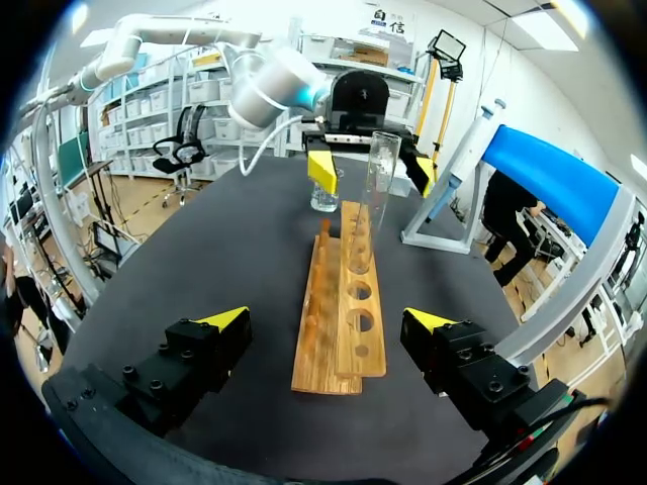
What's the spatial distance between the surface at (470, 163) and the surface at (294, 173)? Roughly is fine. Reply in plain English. Taking depth into account, the surface at (470, 163) and the surface at (294, 173) are 0.49m apart.
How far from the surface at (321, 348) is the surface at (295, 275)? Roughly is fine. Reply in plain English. The vector from the surface at (295, 275) to the surface at (321, 348) has a length of 0.12m.
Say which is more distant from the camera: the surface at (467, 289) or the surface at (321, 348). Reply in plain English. Comparing the surface at (467, 289) with the surface at (321, 348), the object at greater depth is the surface at (467, 289).
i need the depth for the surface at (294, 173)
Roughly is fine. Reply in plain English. Relative to the camera, the surface at (294, 173) sits at a depth of 0.61m.
